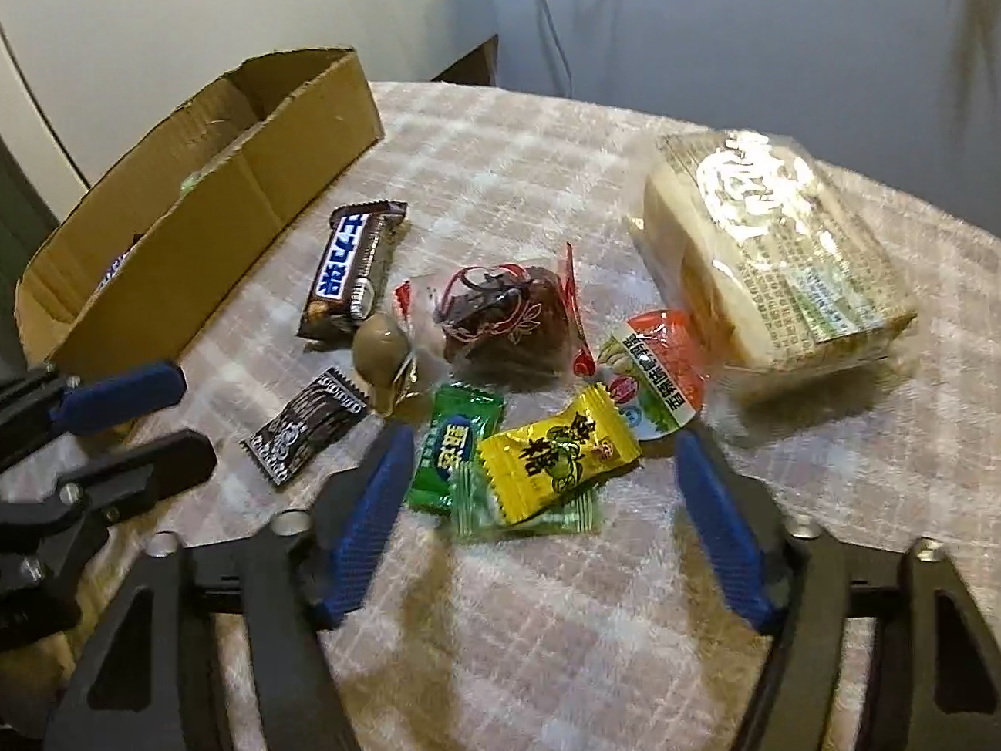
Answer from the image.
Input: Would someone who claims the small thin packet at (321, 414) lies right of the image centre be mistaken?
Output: Yes.
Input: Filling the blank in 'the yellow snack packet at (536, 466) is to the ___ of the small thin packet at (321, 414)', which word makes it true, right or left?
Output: Right.
